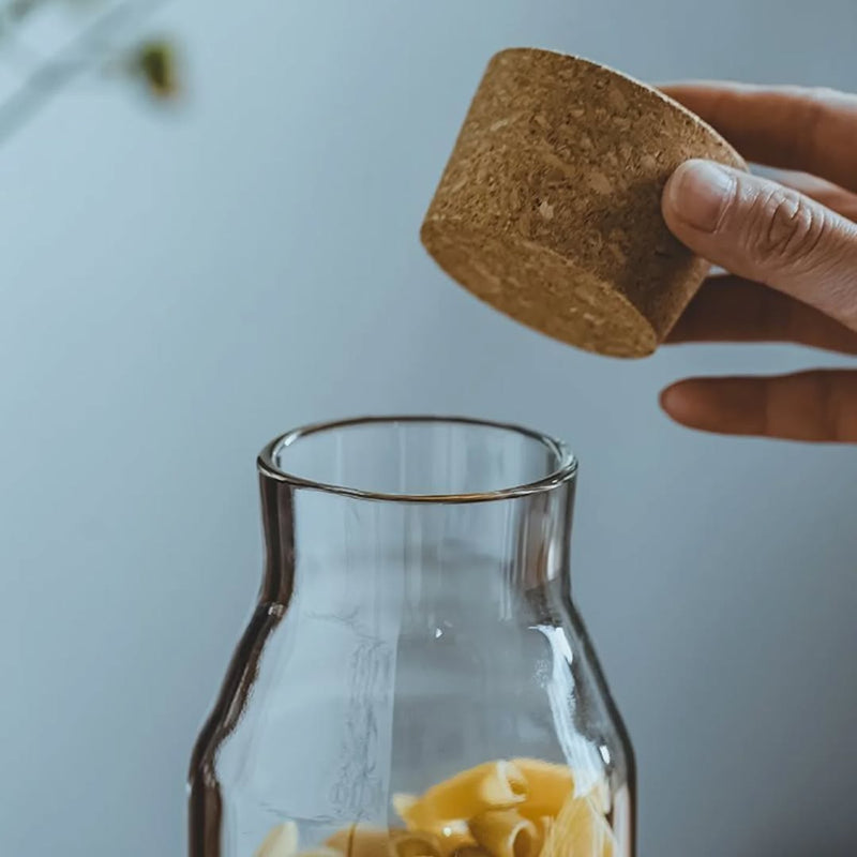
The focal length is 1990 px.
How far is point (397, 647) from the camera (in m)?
0.381
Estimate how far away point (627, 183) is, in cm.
44.4
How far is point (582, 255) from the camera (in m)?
0.445
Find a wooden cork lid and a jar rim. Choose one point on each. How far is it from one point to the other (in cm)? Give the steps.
Wooden cork lid: at (572, 203), depth ≈ 44.2 cm
Jar rim: at (480, 496), depth ≈ 37.4 cm
Difference across the image ≈ 6.7 cm
Depth difference = 44.2 − 37.4 = 6.8 cm
Straight-line distance = √(difference across the image² + depth difference²) = √(6.7² + 6.8²) = 9.5 cm
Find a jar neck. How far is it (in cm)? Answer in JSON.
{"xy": [412, 552], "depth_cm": 37.9}
